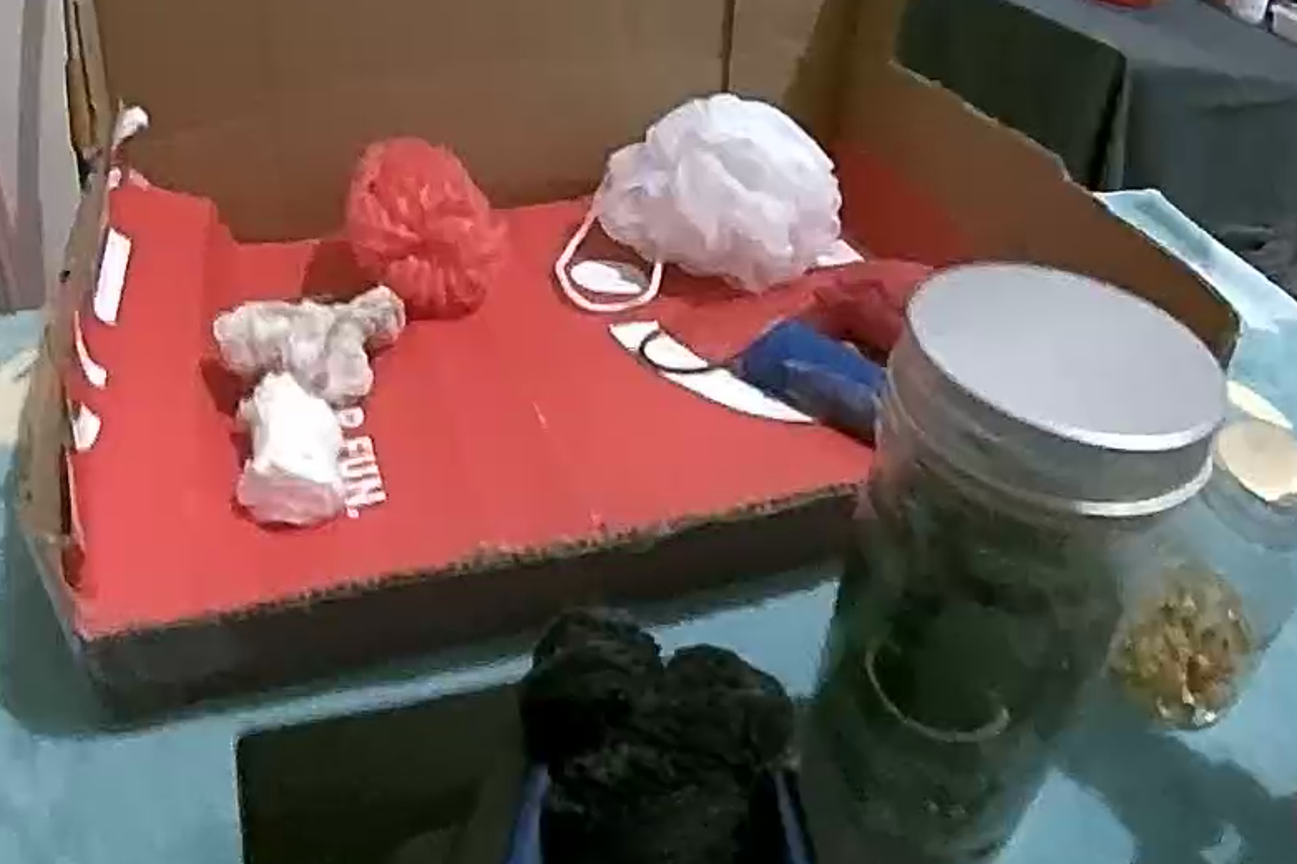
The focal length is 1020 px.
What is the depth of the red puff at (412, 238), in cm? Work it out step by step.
True size ~ 5.4 cm
Endpoints: (368, 283), (472, 179)
Apparent size = sqrt((472 - 368)**2 + (283 - 179)**2) = 147 px
Depth = focal length * true size / apparent size = 1020 * 5.4 / 147 = 37.5 cm
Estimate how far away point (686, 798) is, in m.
0.095
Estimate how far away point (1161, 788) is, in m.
0.236
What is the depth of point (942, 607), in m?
0.166
